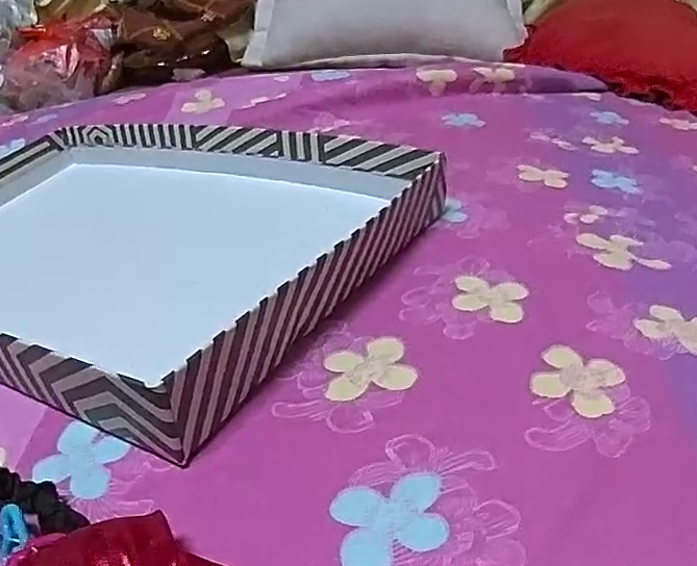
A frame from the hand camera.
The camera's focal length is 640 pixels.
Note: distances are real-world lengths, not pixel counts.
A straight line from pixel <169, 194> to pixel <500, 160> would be 22.8 centimetres long.
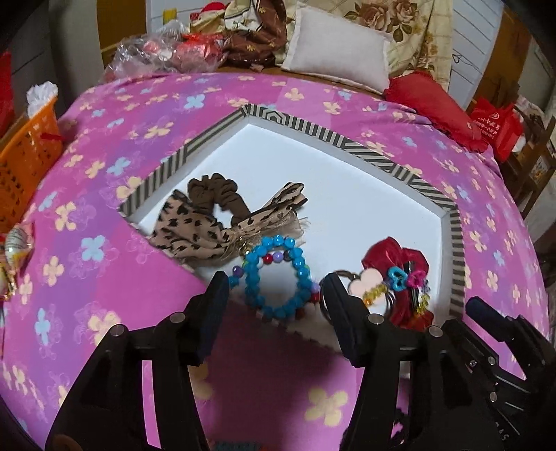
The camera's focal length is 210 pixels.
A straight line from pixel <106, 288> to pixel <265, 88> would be 45.7 centimetres long.
